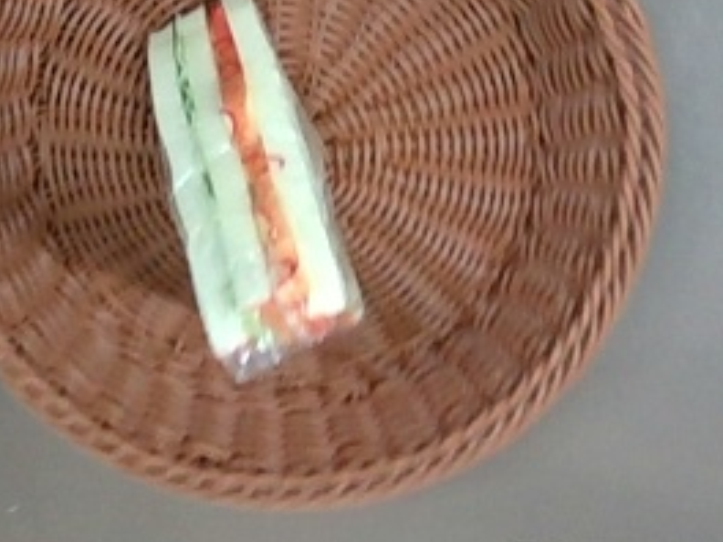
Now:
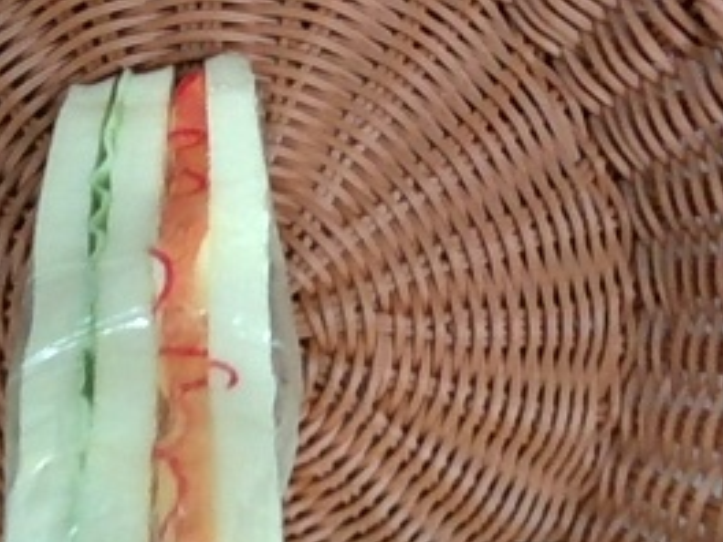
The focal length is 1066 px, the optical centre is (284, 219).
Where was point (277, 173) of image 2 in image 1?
[283, 47]
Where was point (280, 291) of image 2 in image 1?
[301, 115]
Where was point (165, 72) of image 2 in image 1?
[200, 9]
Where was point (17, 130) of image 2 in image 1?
[127, 69]
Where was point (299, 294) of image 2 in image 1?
[318, 115]
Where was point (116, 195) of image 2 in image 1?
[193, 88]
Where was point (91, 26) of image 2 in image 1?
out of view
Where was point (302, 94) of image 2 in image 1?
out of view
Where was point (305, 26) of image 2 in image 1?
out of view
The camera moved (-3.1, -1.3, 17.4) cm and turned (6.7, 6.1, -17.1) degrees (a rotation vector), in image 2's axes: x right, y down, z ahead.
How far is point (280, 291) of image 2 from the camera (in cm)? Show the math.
Same point in image 1: (301, 115)
Lens distortion: small
Without the rotation = (301, 115) rotated by (-6.7, -6.1, 17.1) degrees = (200, 231)
Shift in x = 200 - 280 = -80 px
Pixels from centre = 200 - 284 = -84 px
Depth = (focal length * move right - pixels from centre * move ahead) / shift = (1066 * (-3.1) - (-84) * 17.4) / (-80) = (-3304.6 - (-1461.6)) / (-80) = -1843 / (-80) = 23.0 cm
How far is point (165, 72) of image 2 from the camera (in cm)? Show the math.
Same point in image 1: (200, 9)
Lens distortion: small
Without the rotation = (200, 9) rotated by (-6.7, -6.1, 17.1) degrees = (136, 101)
Shift in x = 136 - 165 = -29 px
Pixels from centre = 136 - 284 = -148 px
Depth = (focal length * move right - pixels from centre * move ahead) / shift = (1066 * (-3.1) - (-148) * 17.4) / (-29) = (-3304.6 - (-2575.2)) / (-29) = -729.4 / (-29) = 25.2 cm
